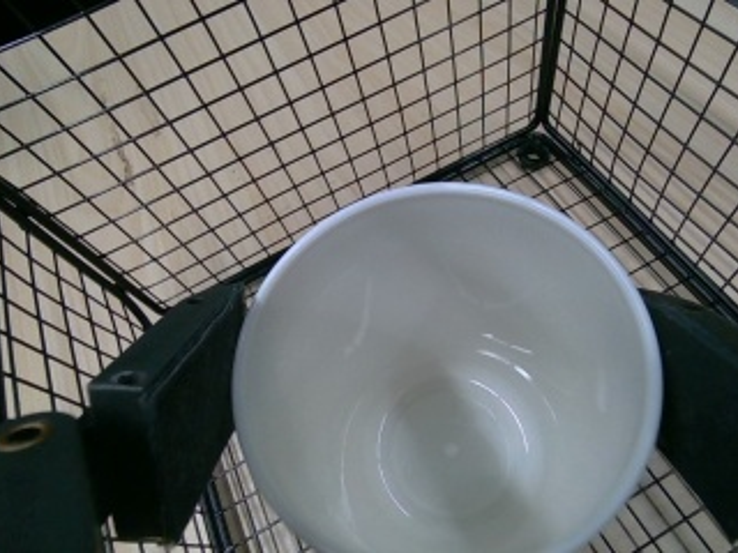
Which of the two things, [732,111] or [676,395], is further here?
[732,111]

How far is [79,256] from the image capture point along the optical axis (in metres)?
0.19

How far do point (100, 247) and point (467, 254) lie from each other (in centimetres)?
23.0

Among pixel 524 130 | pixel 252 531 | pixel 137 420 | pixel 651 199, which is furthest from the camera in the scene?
pixel 524 130

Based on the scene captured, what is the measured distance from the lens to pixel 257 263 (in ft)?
0.77

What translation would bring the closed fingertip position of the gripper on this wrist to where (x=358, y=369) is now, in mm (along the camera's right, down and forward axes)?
(-15, 15, 3)

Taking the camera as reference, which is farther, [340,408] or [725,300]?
[725,300]

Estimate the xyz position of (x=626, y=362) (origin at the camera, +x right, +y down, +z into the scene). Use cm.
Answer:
(4.3, 1.4, 8.3)

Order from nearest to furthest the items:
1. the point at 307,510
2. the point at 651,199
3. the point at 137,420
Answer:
the point at 137,420 → the point at 307,510 → the point at 651,199

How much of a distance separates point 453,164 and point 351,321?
0.15 m

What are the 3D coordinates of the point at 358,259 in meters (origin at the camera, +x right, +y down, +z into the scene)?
(-0.002, -0.003, 0.097)

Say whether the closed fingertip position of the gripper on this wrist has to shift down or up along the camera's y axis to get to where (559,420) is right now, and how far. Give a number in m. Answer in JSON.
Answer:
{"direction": "down", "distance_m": 0.024}

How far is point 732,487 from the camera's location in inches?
2.51

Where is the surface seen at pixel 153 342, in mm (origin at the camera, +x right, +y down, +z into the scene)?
(-29, 9, 69)

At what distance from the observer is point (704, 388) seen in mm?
69

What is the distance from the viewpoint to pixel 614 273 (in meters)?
0.08

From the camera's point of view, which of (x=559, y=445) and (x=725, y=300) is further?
(x=725, y=300)

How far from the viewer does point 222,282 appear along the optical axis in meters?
0.24

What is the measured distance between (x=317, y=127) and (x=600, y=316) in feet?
0.73

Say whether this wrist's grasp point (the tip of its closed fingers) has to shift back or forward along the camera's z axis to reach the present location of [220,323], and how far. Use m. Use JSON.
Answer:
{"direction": "back", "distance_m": 0.036}

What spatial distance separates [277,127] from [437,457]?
21.7 cm

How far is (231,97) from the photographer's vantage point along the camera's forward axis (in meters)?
0.30

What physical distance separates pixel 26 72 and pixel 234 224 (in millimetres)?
237

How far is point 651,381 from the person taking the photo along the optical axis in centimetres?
7.6

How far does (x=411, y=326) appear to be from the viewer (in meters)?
0.12

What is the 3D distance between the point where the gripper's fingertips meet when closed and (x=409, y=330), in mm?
8

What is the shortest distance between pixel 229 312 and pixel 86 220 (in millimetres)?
241
